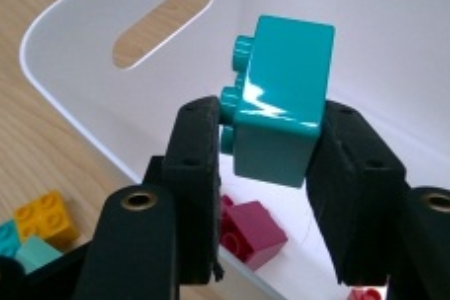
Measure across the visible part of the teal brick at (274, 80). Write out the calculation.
Physical size ≈ 4.4 cm
Opposite edges: (259, 180), (285, 18)
Size in the image = √((285 − 259)² + (180 − 18)²) = 164 px
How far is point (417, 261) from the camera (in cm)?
6.5
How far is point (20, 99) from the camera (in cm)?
37.0
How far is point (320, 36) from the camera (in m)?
0.106
